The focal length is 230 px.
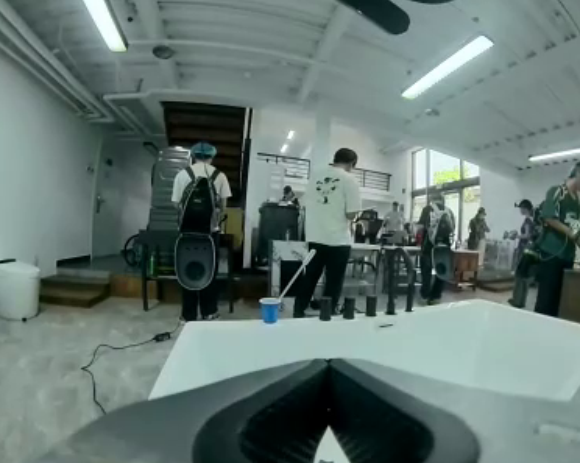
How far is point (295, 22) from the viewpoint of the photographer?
1766mm

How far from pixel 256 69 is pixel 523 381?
3.538 metres

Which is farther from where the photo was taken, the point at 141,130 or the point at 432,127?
the point at 141,130

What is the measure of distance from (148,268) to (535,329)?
3.506m

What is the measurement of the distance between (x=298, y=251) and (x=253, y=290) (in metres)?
0.835

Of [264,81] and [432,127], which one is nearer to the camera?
[264,81]

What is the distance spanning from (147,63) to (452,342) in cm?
383.7

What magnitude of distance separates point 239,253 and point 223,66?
233.1cm

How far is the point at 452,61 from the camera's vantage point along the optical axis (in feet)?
4.931

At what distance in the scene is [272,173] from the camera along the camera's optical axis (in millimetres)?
4063

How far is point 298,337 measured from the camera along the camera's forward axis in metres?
0.733

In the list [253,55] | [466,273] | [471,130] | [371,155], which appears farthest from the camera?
[371,155]

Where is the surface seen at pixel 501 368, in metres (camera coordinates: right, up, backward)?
(0.953, -0.642, -0.720)

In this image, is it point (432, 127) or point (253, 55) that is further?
point (432, 127)

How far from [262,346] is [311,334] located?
0.164 m

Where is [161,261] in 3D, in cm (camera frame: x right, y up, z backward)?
(-158.2, -35.3, -273.9)

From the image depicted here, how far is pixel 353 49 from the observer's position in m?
2.015

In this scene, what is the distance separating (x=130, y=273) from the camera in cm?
278.2

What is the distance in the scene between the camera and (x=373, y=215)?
3.749 m

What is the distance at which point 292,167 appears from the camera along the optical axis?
4652mm

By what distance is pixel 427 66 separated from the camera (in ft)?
6.531

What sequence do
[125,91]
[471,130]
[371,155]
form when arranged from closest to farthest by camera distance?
[125,91]
[471,130]
[371,155]

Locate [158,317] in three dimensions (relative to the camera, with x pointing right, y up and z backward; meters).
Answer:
(-1.322, -0.833, -2.138)
